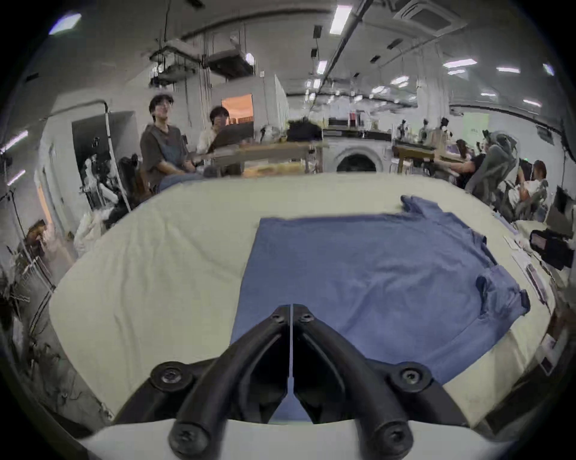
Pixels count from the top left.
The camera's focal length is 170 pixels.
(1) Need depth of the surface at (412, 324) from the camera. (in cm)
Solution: It's 18.1 centimetres away.
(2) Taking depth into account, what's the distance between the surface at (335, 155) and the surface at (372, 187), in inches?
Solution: It comes to 23.9 inches.
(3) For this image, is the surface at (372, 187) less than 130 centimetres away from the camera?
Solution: Yes.
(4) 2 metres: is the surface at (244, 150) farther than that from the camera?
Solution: No.
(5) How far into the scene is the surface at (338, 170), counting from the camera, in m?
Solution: Maybe 1.256 metres.
